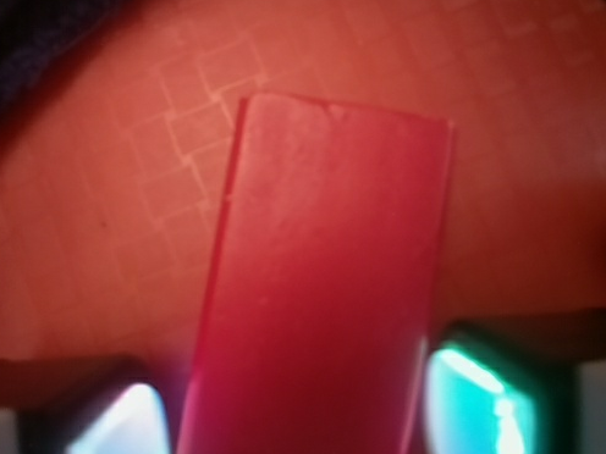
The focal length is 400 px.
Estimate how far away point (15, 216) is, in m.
0.07
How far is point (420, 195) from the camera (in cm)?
5.1
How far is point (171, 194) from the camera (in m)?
0.07
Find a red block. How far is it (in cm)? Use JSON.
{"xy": [315, 315], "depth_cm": 5.1}
